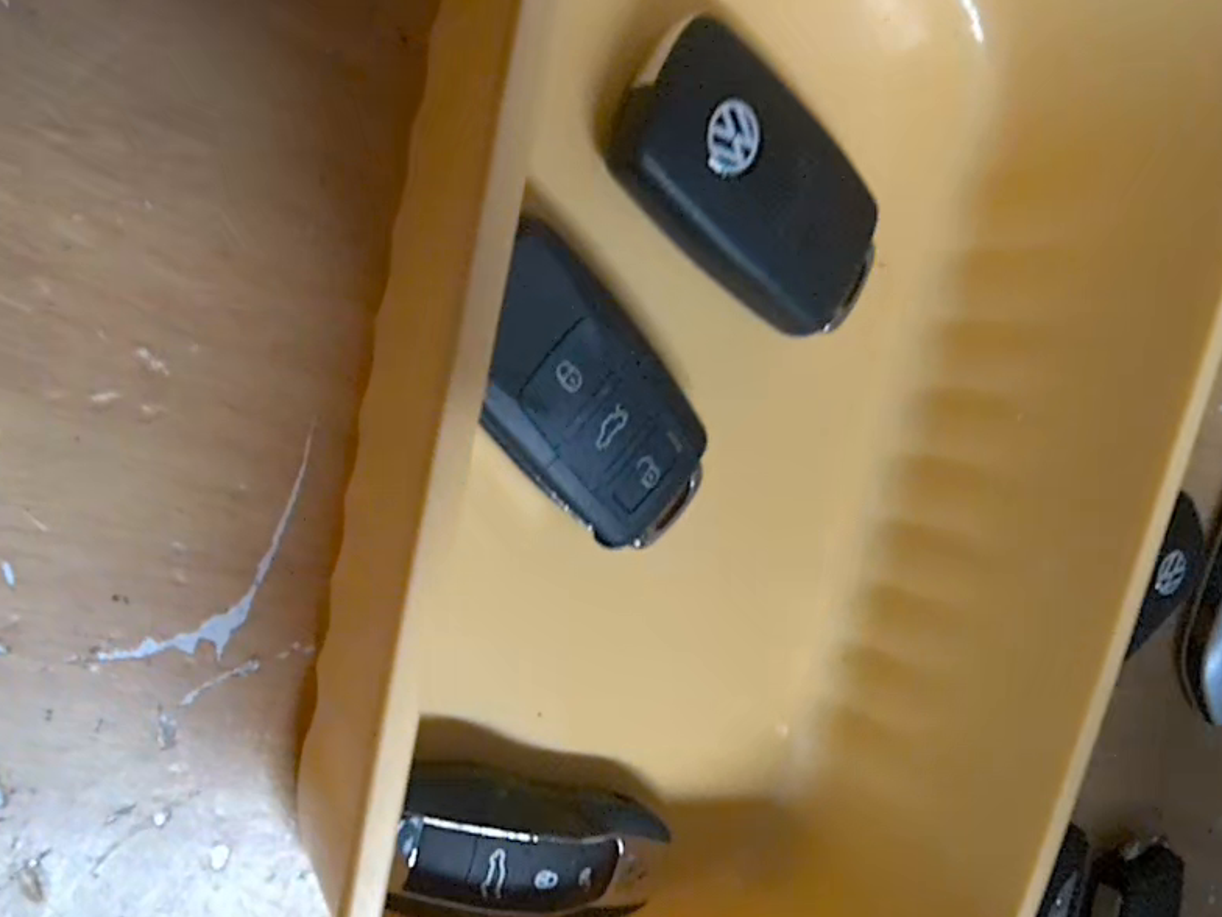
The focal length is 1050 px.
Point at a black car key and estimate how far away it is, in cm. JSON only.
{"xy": [736, 167], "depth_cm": 21.2}
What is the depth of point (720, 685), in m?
0.27
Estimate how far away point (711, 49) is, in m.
0.21
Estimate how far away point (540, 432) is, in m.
0.21
